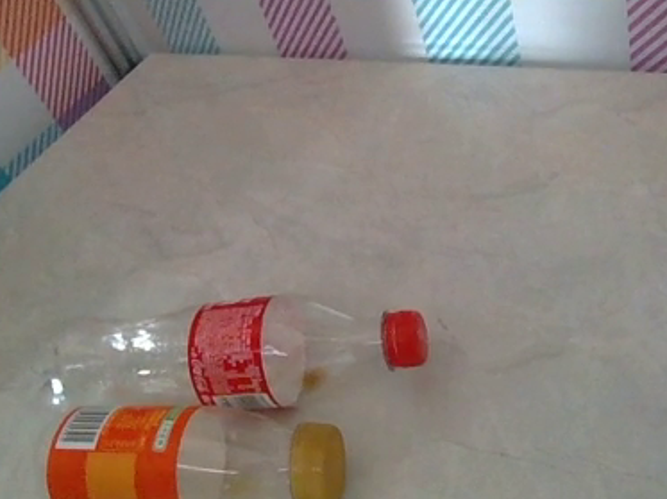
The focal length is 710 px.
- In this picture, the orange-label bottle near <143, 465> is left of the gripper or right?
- left
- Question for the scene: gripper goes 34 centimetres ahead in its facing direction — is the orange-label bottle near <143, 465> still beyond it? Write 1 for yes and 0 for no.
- 0
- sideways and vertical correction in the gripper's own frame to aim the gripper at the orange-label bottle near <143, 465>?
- left by 9.1 centimetres and down by 20.2 centimetres
